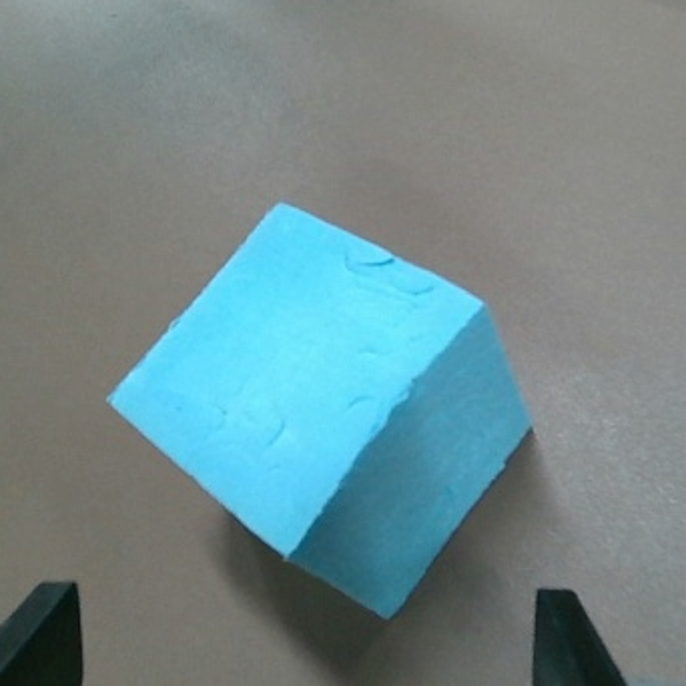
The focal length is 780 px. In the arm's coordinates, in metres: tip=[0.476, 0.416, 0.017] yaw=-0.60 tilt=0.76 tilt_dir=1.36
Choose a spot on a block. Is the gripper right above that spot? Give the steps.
Block: at (331, 388)
Spot straight below the gripper: (361, 631)
Offset right in the image: about 0.017 m, after correcting for the viewing angle (in raw pixels, the point is left of the landing spot)
Offset up in the image: about 0.031 m
Image right, in the arm's axes = (cos(yaw), sin(yaw)) = (cos(-0.60), sin(-0.60)) = (0.825, -0.565)
Image up, in the arm's axes = (-sin(yaw), cos(yaw)) = (0.565, 0.825)
Move = offset right * image right + offset up * image up = 0.017 * (0.825, -0.565) + 0.031 * (0.565, 0.825) = (0.032, 0.016) m
Target = tip + move = (0.476, 0.416) + (0.032, 0.016) = (0.508, 0.432) m
Length of the move = sqrt(0.032^2 + 0.016^2) = 0.036 m
Lined up (within 0.02 m)? 0.036 >= 0.02, so no
